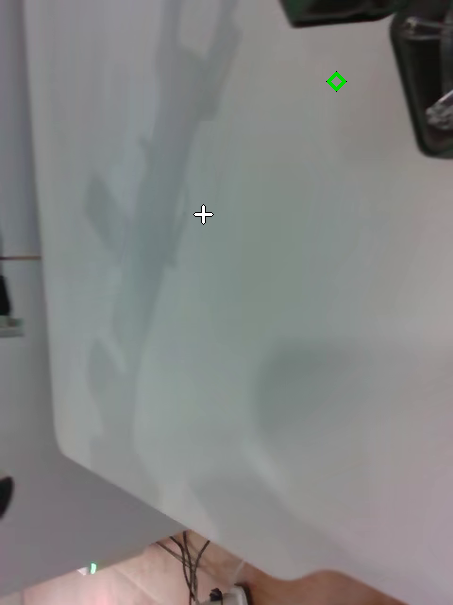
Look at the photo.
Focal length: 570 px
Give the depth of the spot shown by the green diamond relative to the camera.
0.293 m
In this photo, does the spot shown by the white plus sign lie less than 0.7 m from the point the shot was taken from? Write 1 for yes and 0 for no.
1
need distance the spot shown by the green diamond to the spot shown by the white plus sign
0.136 m
